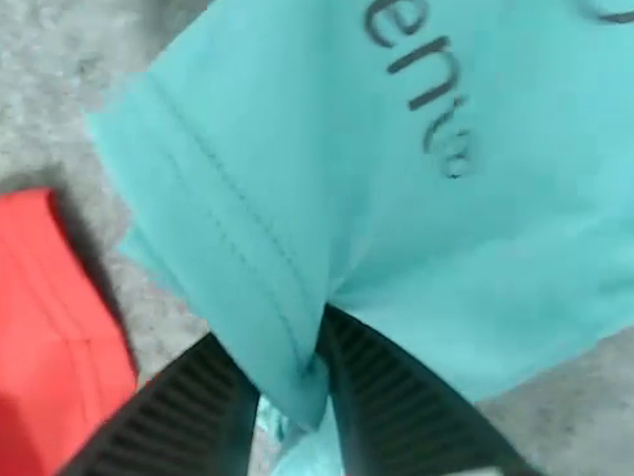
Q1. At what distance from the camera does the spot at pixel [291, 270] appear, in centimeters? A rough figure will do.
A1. 12 centimeters

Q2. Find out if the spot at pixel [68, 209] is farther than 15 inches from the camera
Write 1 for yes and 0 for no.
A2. 0

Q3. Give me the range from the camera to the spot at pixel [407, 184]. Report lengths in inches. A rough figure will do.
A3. 6 inches

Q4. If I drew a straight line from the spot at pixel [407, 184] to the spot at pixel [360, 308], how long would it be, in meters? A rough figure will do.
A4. 0.03 meters

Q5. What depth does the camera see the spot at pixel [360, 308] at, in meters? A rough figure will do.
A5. 0.15 meters

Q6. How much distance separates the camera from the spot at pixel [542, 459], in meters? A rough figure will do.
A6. 0.21 meters

